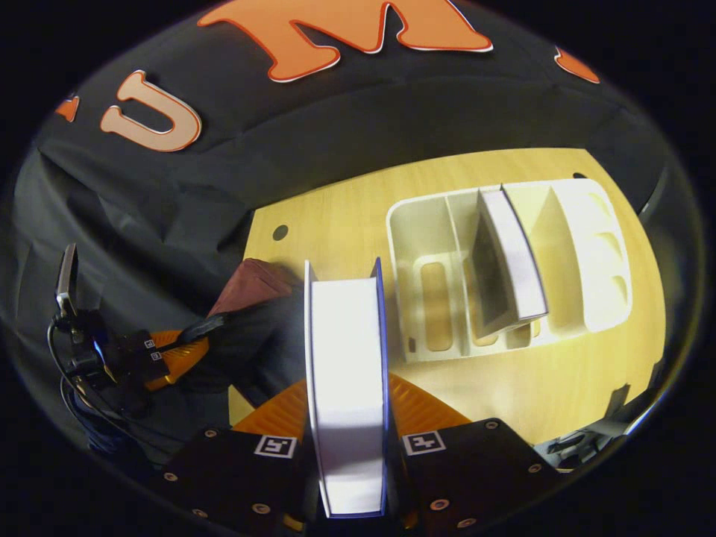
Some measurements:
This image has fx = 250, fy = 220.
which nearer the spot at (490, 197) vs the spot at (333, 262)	The spot at (490, 197).
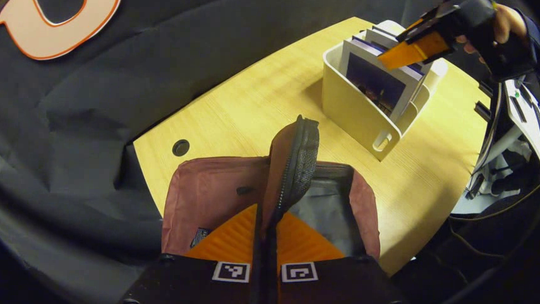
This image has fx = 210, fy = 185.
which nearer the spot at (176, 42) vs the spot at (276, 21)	The spot at (176, 42).
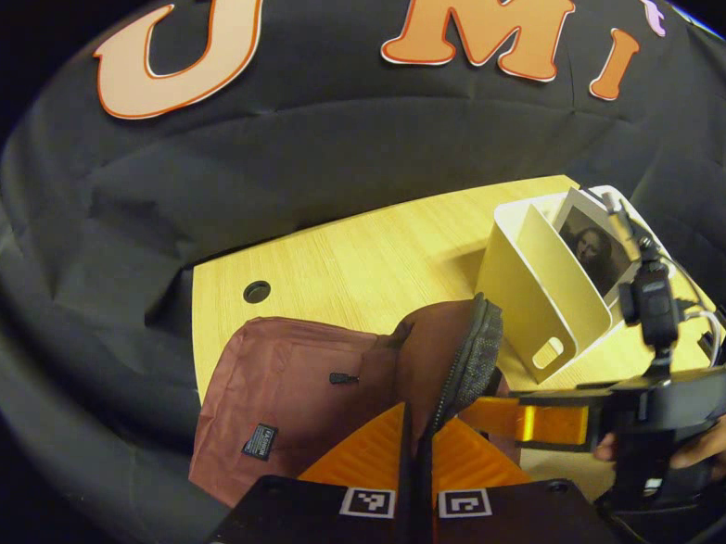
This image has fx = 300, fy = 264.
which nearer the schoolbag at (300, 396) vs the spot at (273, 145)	The schoolbag at (300, 396).
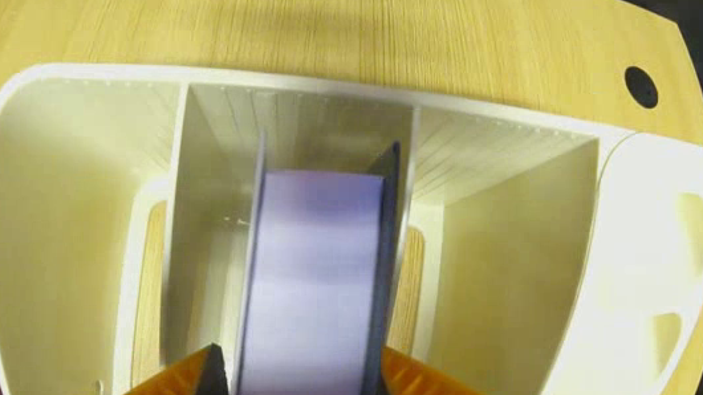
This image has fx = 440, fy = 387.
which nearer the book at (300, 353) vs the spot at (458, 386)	The book at (300, 353).
